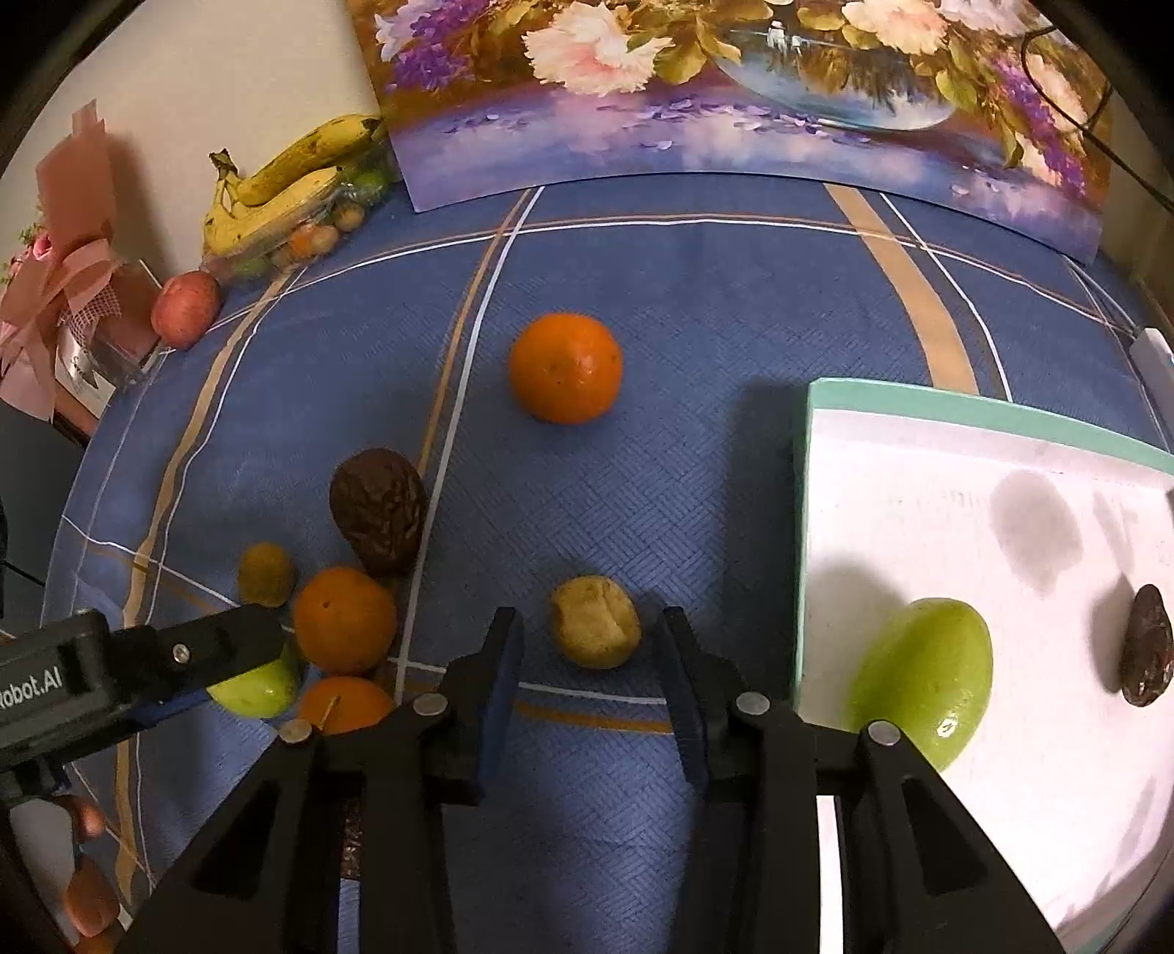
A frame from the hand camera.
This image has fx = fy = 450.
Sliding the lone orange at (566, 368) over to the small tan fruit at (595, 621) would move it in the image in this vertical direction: down.
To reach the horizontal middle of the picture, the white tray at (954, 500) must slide left.
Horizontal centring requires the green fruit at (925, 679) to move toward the left.
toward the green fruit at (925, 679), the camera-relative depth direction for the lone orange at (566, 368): closer
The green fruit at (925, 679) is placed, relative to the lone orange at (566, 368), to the right in this shot.
